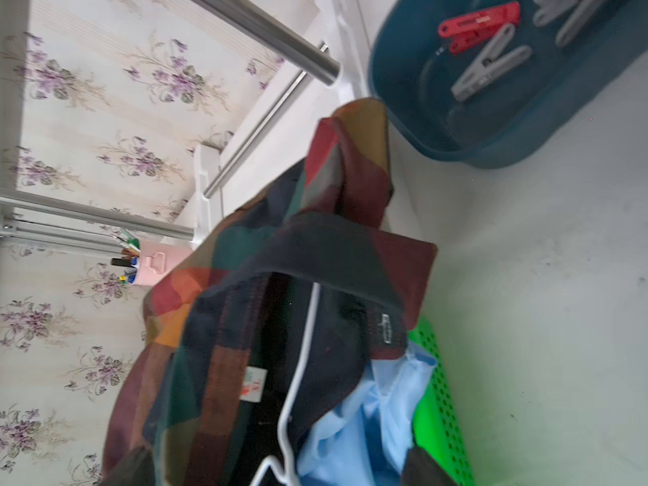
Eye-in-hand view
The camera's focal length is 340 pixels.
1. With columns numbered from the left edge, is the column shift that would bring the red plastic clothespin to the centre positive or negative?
negative
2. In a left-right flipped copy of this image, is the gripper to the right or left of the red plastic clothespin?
right
